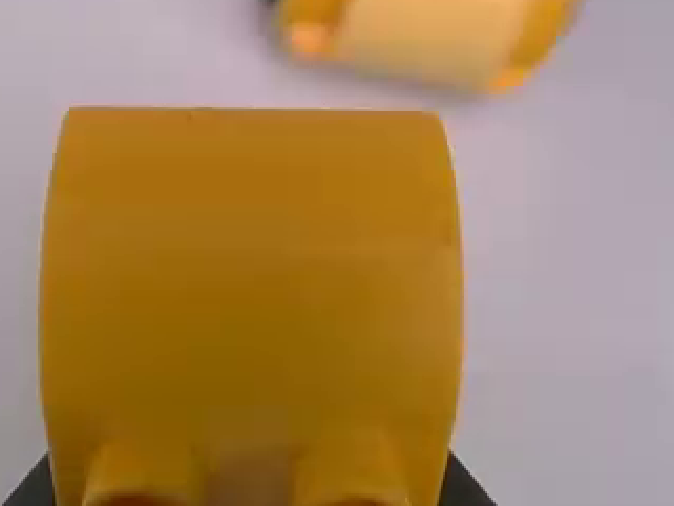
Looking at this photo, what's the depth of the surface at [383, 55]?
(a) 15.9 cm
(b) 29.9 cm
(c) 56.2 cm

(a) 15.9 cm

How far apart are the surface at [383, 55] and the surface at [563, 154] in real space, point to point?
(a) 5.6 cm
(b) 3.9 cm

(a) 5.6 cm

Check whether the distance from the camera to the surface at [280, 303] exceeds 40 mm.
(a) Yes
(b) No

(a) Yes

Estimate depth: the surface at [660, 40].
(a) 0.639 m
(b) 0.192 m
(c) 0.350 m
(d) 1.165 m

(b) 0.192 m

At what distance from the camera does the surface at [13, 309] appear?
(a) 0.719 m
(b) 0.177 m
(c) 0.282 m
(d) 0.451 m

(b) 0.177 m

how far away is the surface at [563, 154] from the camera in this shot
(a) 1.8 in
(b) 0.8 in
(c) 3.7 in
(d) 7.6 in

(d) 7.6 in

